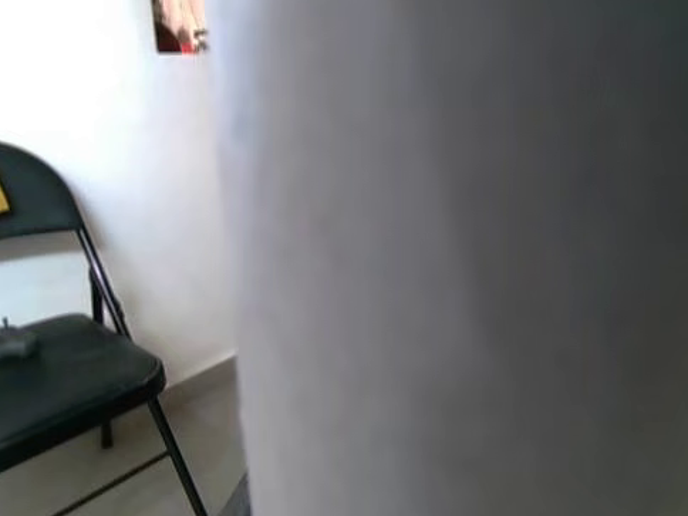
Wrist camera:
Looking at this photo, what's the depth of point (614, 10)?
[1] 0.7 inches
[2] 1.1 inches
-> [2] 1.1 inches
Looking at this photo, what's the depth of point (589, 88)?
[1] 1.2 inches
[2] 0.6 inches
-> [1] 1.2 inches
Looking at this photo, what's the depth of point (60, 420)?
[1] 15.7 inches
[2] 64.5 inches
[3] 31.8 inches
[4] 131.0 inches
-> [3] 31.8 inches
